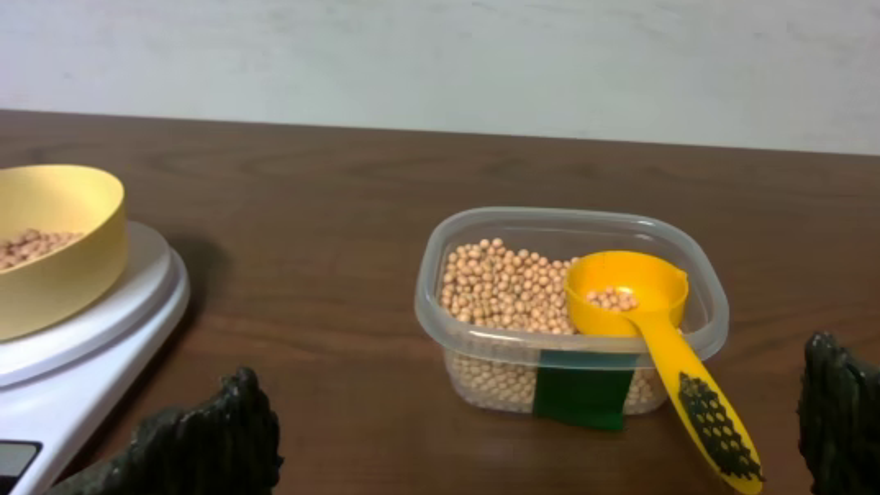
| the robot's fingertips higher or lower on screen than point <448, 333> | Lower. |
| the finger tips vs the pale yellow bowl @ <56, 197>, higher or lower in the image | Lower. |
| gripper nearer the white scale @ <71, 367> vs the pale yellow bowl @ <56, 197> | The white scale. |
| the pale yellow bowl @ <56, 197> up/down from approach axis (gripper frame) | Down 49mm. |
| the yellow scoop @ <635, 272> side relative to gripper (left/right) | Right. |
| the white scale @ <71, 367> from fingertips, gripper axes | Left 229mm, down 109mm and forward 140mm. |
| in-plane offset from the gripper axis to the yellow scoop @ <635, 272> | Right 65mm and down 84mm. |
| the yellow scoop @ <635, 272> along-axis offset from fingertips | 195mm. |
